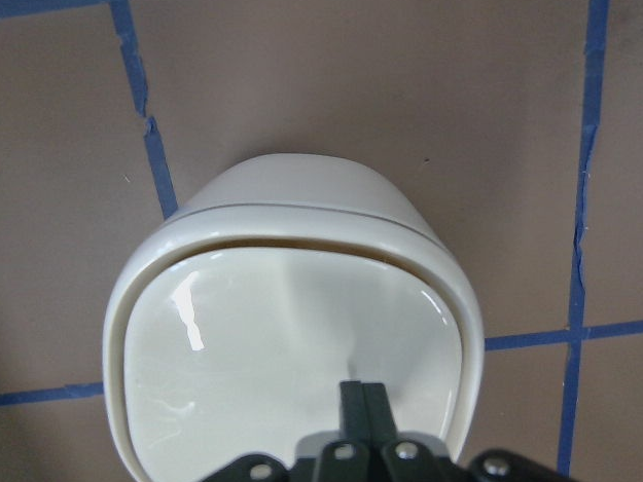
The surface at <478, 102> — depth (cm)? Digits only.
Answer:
26
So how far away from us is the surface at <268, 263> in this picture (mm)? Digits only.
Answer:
143
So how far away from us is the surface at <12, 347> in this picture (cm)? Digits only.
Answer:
32
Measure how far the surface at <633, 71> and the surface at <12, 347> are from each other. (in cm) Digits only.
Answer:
41
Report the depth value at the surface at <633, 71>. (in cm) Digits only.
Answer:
25
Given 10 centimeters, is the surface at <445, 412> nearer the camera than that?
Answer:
Nope
